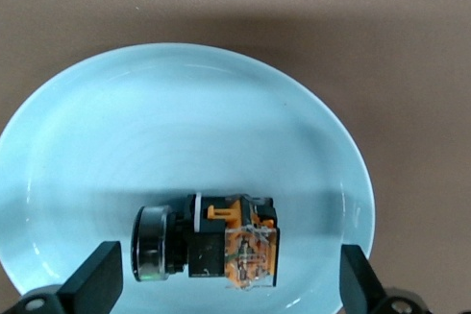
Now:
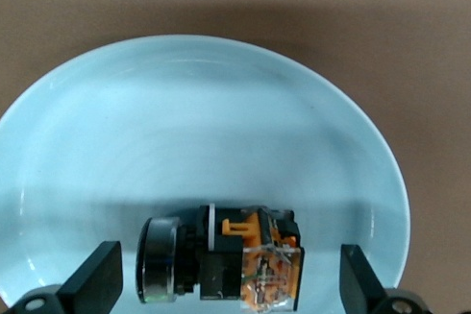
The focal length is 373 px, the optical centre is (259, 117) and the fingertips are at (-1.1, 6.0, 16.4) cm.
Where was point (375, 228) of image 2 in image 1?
[346, 212]
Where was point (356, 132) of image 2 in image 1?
[326, 129]
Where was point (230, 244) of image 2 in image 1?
[214, 226]
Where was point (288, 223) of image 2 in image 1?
[267, 208]
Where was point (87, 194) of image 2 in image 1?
[88, 186]
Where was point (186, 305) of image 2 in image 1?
[177, 283]
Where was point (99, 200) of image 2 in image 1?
[98, 191]
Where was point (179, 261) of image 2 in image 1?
[169, 243]
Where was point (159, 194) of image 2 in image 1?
[151, 184]
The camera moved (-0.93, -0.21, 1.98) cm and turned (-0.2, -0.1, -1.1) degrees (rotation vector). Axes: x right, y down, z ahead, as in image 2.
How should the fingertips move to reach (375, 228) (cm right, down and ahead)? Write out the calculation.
Same point in image 1: (346, 212)
Lens distortion: small
Without the rotation = (346, 212) rotated by (0.2, 0.1, 1.1) degrees = (345, 212)
Disparity in x = 345 − 375 = -30 px
Pixels from centre = 345 − 259 = 86 px
Depth = (focal length × move right − pixels from centre × move ahead) ÷ disparity = (373 × (-0.93) − 86 × 1.98) ÷ (-30) = (-346.89 − 170.28) ÷ (-30) = -517.17 ÷ (-30) = 17.2 cm
Right of the camera = (x − centre x) × depth ÷ focal length = (375 − 259) × 17.2 ÷ 373 = 5.3 cm
Down from the camera = (y − centre y) × depth ÷ focal length = (228 − 117) × 17.2 ÷ 373 = 5.1 cm
From the fingertips = (right, down, depth) − fingertips = (5.3, 5.1, 17.2) − (-1.1, 6.0, 16.4) = (6.4, -0.9, 0.8) cm
If I closed now, would that point be between the fingertips? no
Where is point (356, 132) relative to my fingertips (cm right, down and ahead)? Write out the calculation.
Same point in image 1: (326, 129)
Lens distortion: small
Without the rotation = (326, 129) rotated by (0.2, 0.1, 1.1) degrees = (326, 129)
Disparity in x = 326 − 356 = -30 px
Pixels from centre = 326 − 259 = 67 px
Depth = (focal length × move right − pixels from centre × move ahead) ÷ disparity = (373 × (-0.93) − 67 × 1.98) ÷ (-30) = (-346.89 − 132.66) ÷ (-30) = -479.55 ÷ (-30) = 16.0 cm
Right of the camera = (x − centre x) × depth ÷ focal length = (356 − 259) × 16.0 ÷ 373 = 4.2 cm
Down from the camera = (y − centre y) × depth ÷ focal length = (132 − 117) × 16.0 ÷ 373 = 0.6 cm
From the fingertips = (right, down, depth) − fingertips = (4.2, 0.6, 16.0) − (-1.1, 6.0, 16.4) = (5.3, -5.4, -0.4) cm
If I closed now, would that point be between the fingertips? no
